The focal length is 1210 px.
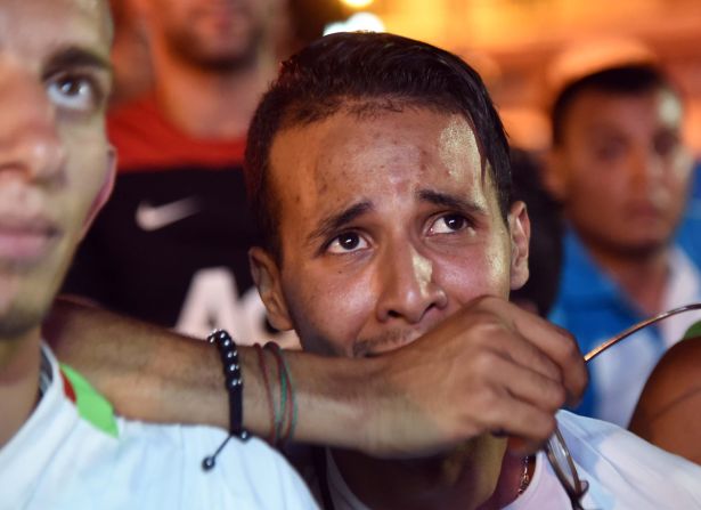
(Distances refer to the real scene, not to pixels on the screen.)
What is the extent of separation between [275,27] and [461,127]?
1568mm

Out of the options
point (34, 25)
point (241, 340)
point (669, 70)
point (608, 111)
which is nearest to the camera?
point (34, 25)

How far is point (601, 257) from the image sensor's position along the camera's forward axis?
3908 millimetres

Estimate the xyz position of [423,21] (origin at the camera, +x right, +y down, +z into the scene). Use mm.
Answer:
(639, -2045, 10602)

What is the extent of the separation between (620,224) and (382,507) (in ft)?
7.12

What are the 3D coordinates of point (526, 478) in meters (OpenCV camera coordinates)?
(0.28, 0.35, 1.90)

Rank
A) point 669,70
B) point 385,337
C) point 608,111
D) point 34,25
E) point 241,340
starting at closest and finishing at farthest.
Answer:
point 34,25 → point 385,337 → point 241,340 → point 608,111 → point 669,70

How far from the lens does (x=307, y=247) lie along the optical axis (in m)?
1.86

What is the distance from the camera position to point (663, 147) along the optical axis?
3.87m

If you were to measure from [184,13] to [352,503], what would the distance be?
1.69 metres

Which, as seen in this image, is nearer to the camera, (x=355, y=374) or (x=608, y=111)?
(x=355, y=374)

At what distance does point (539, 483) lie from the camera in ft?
6.16

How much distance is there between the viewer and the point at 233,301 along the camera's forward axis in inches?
118

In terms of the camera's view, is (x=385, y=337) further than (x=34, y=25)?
Yes

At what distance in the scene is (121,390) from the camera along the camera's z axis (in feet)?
5.18

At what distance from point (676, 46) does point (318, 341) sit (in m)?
10.0

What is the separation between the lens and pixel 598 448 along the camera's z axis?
184 centimetres

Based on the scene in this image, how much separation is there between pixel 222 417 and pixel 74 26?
52 cm

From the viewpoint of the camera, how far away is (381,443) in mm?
1530

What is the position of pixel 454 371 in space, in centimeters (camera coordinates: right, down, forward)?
(13, 14, 150)

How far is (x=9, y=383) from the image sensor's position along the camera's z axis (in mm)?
1420

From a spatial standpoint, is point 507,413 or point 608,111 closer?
point 507,413

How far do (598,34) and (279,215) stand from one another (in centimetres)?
991
